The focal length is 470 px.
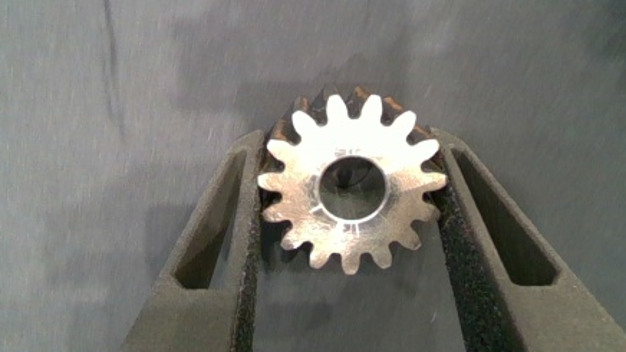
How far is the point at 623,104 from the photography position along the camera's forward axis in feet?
0.401

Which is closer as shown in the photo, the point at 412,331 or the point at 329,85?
the point at 329,85

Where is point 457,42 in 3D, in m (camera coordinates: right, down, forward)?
(0.036, -0.034, 0.117)

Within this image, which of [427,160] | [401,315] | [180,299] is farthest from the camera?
[401,315]

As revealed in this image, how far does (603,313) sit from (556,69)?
0.229 feet

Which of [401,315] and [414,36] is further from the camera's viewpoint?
[401,315]

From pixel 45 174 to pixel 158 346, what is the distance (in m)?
0.082

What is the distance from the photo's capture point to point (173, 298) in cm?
7.3

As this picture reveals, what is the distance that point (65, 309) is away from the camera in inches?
5.39

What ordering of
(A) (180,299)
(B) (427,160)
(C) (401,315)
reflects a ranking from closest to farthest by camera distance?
(A) (180,299)
(B) (427,160)
(C) (401,315)

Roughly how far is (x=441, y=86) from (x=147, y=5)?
0.077 m

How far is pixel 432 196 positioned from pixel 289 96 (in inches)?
1.71

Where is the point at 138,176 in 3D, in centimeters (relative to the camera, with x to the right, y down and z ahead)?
(-4.8, 0.0, 12.6)

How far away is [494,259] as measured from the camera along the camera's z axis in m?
0.081

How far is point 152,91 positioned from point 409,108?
2.63 inches

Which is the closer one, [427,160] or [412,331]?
[427,160]

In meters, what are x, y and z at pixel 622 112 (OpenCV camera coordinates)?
(0.081, -0.017, 0.123)

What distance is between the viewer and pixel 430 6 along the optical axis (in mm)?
115

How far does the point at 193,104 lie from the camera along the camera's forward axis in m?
0.120

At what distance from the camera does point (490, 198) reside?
96 mm

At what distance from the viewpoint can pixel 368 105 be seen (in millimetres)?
99

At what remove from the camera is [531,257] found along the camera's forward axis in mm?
84

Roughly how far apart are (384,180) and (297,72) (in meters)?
0.036
